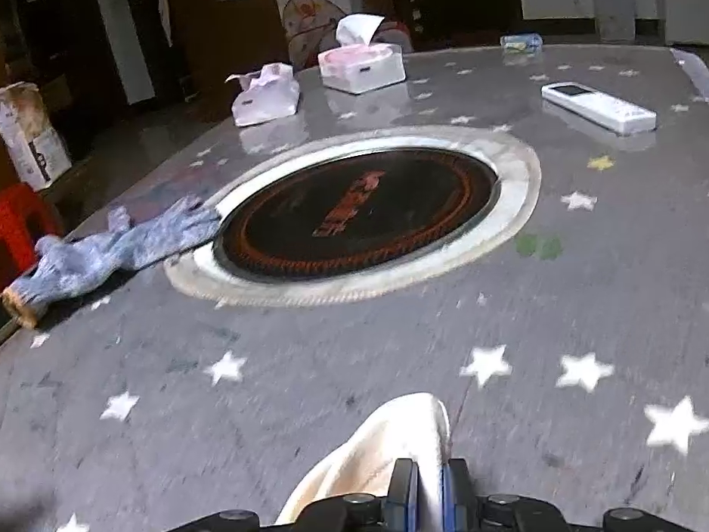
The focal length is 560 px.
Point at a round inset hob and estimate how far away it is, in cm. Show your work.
Pixel: (349, 214)
Opposite edges: (214, 252), (494, 172)
Size in pixels = sqrt((494 - 214)**2 + (252 - 172)**2) = 291 px
Physical size ~ 23.7 cm
Distance from the camera = focal length * physical size / size in pixels = 560 * 23.7 / 291 = 45.6 cm
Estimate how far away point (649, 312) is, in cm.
28.3
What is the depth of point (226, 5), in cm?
321.0
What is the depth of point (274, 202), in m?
0.481
